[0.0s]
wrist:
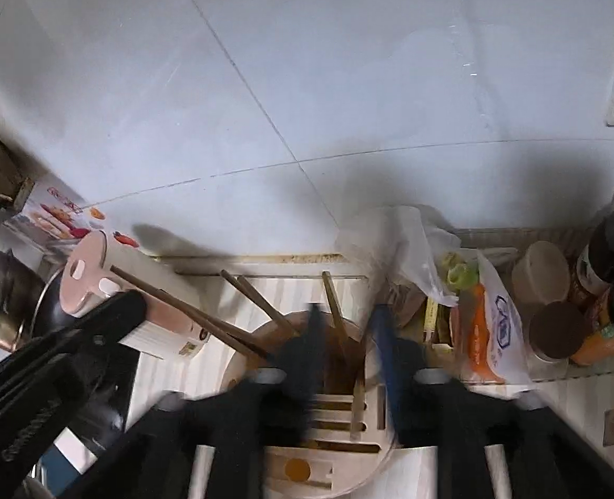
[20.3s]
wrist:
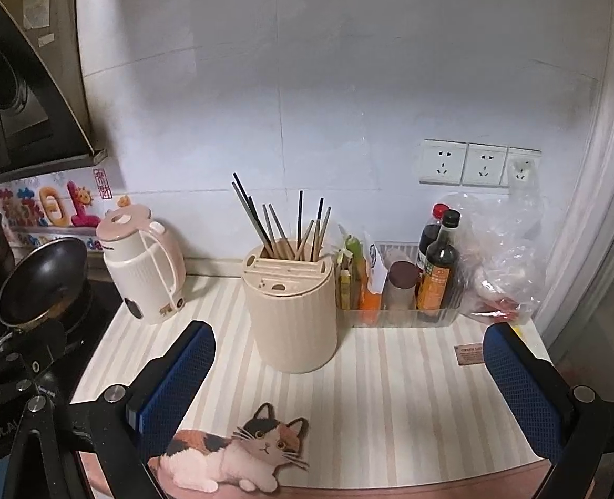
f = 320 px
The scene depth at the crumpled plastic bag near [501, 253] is 547 mm.
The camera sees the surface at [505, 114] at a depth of 488 mm.
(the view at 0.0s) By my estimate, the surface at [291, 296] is 494 mm from the camera.
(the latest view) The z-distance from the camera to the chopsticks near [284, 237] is 550 mm.
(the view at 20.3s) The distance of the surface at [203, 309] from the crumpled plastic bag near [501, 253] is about 641 mm.
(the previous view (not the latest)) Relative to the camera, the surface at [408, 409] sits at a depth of 69 mm.
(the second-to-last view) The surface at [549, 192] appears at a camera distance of 238 mm.
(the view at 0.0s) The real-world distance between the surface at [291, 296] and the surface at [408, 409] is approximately 428 mm.
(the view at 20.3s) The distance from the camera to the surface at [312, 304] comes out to 473 mm.
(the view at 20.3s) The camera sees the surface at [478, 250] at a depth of 574 mm.
